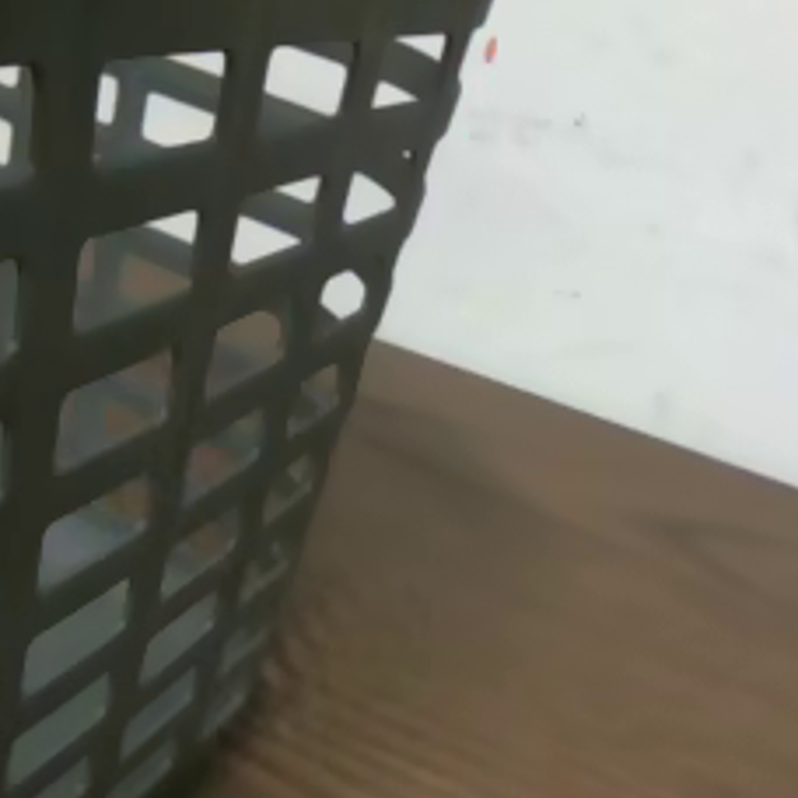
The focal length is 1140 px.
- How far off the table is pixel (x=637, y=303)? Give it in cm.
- 6.3 cm.
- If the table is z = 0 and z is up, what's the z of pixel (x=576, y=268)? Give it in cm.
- 7.0 cm.
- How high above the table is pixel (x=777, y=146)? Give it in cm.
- 15.7 cm.
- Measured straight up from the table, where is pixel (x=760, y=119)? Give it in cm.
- 16.6 cm.
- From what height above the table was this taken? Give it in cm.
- 24.4 cm.
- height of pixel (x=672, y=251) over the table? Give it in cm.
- 9.4 cm.
